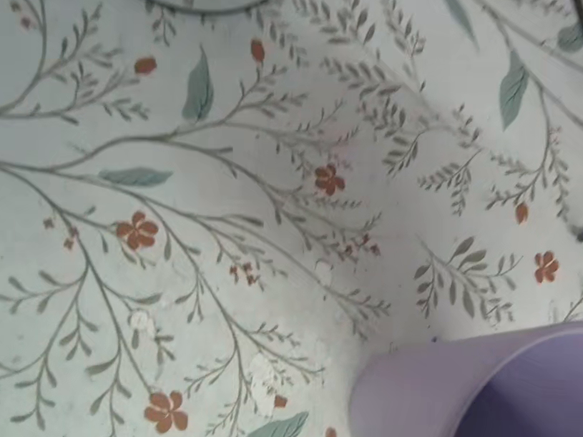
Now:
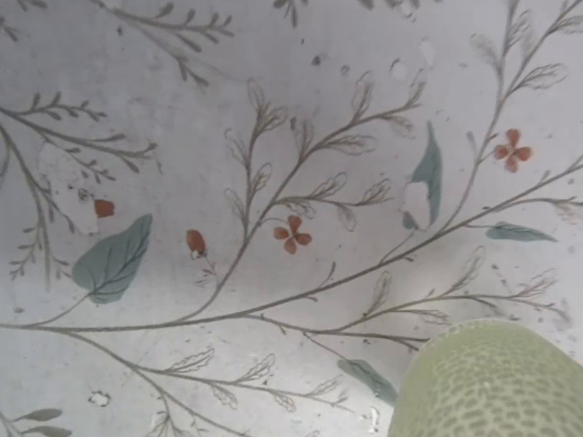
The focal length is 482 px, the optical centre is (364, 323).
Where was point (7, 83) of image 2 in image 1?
[249, 313]
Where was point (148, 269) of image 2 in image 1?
out of view
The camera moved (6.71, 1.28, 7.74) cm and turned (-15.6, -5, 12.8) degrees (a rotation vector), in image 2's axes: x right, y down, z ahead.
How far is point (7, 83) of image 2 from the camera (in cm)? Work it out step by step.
Same point in image 1: (249, 313)
Lens distortion: small, but non-square pixels can throw off triangulation
Estimated depth ≈ 14.6 cm
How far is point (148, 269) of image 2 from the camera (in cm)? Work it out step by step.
Same point in image 1: out of view, so can't triangulate
Estimated depth ≈ 16.5 cm
